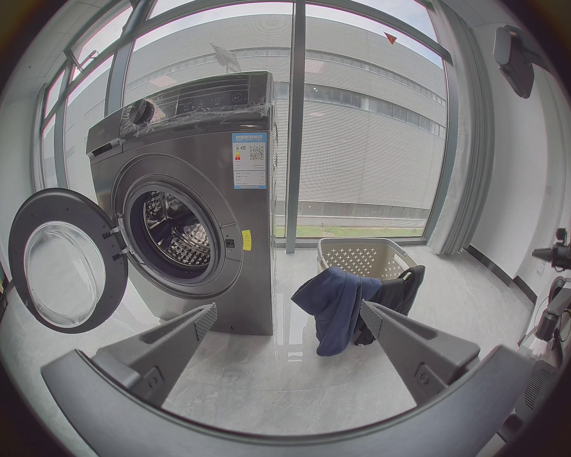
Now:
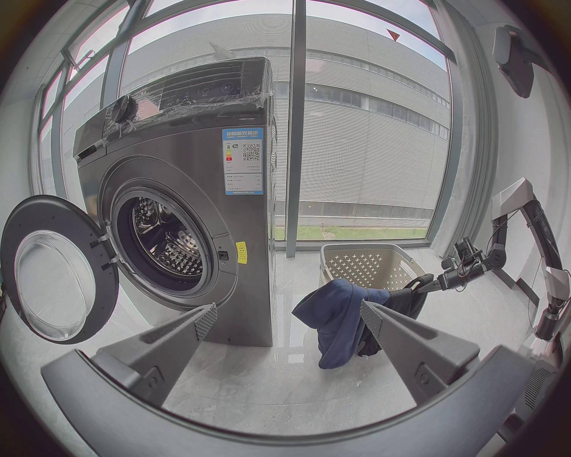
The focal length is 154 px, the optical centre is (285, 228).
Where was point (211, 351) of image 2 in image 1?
[214, 340]
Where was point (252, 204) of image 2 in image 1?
[256, 197]
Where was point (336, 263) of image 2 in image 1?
[333, 256]
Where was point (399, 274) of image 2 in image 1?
[393, 267]
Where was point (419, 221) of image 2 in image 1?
[416, 220]
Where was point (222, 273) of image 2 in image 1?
[228, 260]
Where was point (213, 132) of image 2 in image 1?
[224, 135]
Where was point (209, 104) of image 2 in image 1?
[221, 112]
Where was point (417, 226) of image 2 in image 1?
[415, 225]
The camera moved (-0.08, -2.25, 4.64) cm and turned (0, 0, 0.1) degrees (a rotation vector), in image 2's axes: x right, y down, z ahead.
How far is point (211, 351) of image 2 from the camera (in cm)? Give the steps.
In image 1: (214, 340)
Lens distortion: too large to triangulate
Depth ≈ 48.7 cm
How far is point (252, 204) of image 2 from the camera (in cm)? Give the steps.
In image 1: (256, 197)
Lens distortion: small
Without the rotation = (256, 197) rotated by (0, 0, -0.1) degrees = (256, 197)
Disparity in y = 197 - 204 = -7 px, too small to triangulate
Depth ≈ 26.8 cm
